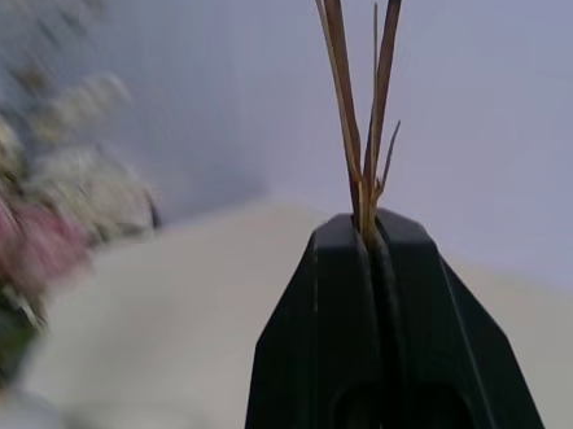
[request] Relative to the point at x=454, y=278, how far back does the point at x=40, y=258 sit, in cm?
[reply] 19.9
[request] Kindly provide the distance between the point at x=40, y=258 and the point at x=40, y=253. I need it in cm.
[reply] 0.3
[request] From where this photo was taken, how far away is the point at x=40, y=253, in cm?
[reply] 27.0
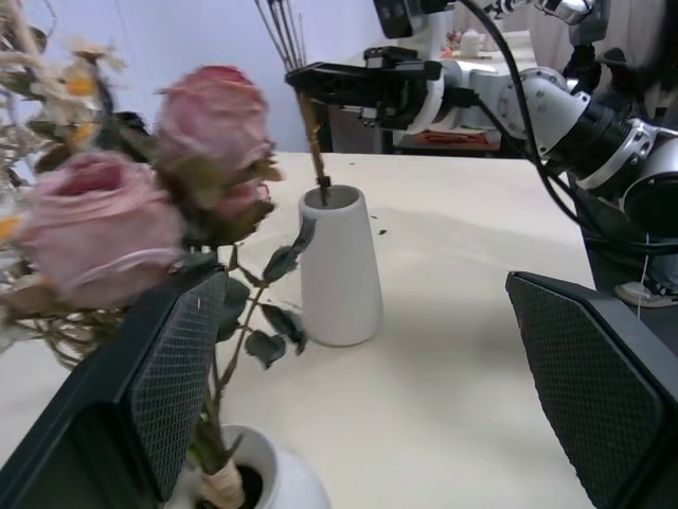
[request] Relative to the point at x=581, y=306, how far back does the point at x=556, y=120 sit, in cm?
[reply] 25.9
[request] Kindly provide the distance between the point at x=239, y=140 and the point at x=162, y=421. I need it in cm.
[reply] 10.8
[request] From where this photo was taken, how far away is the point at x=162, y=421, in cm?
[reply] 6.6
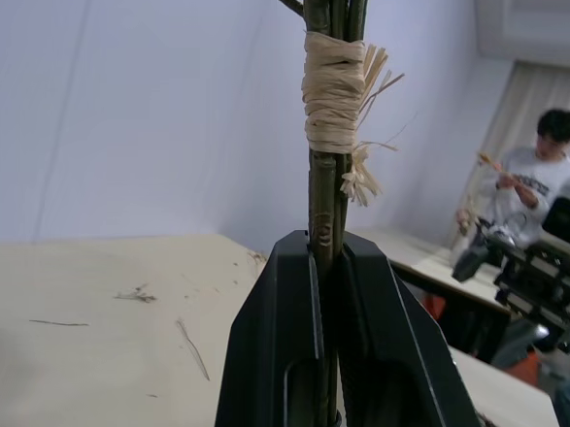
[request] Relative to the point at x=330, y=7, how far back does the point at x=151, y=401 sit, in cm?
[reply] 25.7
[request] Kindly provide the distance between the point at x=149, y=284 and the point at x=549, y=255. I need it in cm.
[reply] 46.9
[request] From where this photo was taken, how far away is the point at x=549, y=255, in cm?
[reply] 26.2
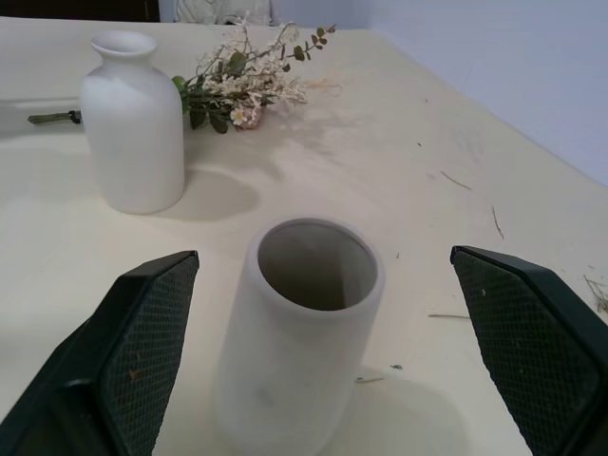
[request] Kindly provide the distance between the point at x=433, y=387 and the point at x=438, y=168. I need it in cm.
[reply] 30.3
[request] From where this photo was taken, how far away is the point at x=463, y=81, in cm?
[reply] 71.1
